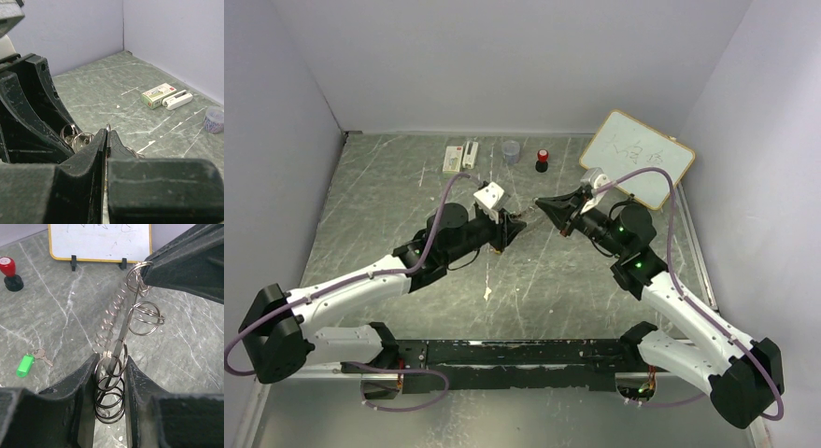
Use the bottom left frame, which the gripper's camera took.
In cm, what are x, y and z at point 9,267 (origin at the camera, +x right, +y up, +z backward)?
(-22.7, 15.3, -41.2)

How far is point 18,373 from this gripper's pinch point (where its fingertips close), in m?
0.292

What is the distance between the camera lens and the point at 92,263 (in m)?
0.562

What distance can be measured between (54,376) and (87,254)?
352 millimetres

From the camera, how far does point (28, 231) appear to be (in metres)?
0.595

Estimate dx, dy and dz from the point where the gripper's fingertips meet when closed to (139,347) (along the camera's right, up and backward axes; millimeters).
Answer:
(57, -7, -284)

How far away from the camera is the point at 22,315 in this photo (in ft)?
1.421

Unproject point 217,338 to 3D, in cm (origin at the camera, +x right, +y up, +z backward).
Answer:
(28.6, -0.7, -48.2)

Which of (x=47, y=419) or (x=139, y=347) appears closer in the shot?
(x=47, y=419)

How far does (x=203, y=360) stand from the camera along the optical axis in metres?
0.439

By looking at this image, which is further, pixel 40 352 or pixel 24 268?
pixel 24 268

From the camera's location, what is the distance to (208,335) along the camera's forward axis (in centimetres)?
48.3

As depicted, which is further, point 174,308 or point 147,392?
point 174,308

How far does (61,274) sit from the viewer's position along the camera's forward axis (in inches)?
20.37

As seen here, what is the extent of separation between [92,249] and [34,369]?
0.365 meters

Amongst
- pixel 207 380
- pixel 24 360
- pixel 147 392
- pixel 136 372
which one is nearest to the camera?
pixel 147 392

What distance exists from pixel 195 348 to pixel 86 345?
0.273m

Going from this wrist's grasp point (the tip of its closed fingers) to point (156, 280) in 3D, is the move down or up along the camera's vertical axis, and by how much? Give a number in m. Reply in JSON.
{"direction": "up", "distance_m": 0.053}

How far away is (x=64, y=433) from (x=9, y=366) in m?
0.359

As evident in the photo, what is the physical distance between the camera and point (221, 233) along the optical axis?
9.1cm

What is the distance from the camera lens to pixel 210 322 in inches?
20.01

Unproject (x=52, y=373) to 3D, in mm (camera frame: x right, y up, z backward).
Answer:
(-120, -77, -373)

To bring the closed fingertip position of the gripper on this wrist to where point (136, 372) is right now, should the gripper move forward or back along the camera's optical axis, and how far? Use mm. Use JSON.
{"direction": "back", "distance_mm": 47}

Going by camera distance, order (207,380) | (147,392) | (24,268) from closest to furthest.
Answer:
(147,392) < (207,380) < (24,268)

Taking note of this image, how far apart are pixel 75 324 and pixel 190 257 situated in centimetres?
36.8

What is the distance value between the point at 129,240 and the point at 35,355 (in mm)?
420

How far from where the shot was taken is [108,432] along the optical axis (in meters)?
0.332
